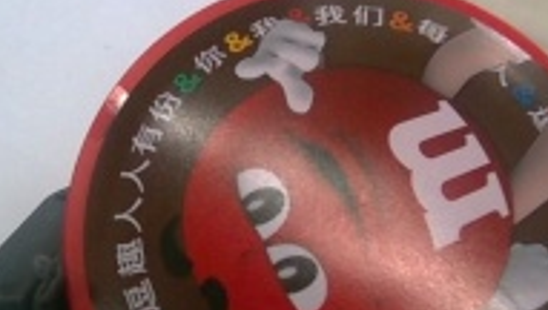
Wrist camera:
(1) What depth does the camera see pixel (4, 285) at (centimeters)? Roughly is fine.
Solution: Around 7 cm
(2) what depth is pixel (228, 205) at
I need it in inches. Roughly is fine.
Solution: Around 3 in
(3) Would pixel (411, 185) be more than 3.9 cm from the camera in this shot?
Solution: Yes
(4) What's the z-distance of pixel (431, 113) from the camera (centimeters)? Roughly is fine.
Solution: Around 8 cm
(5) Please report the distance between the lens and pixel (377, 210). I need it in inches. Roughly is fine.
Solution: Around 3 in
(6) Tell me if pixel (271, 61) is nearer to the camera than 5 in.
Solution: Yes
